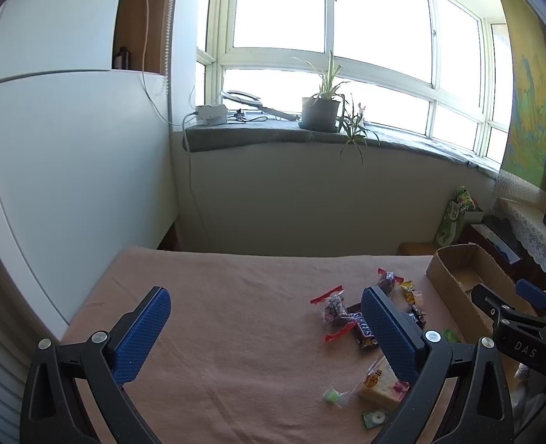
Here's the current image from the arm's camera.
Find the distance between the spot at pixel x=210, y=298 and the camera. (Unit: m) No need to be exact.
Approximately 0.34 m.

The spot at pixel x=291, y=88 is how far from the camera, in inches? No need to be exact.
Maybe 50 in.

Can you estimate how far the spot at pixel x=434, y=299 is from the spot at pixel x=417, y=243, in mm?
Roughly 708 mm.

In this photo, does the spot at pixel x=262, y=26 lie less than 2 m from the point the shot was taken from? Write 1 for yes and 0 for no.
1

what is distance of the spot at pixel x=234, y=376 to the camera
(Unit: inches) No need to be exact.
I'd estimate 9 in.

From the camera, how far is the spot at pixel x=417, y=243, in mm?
931 mm.

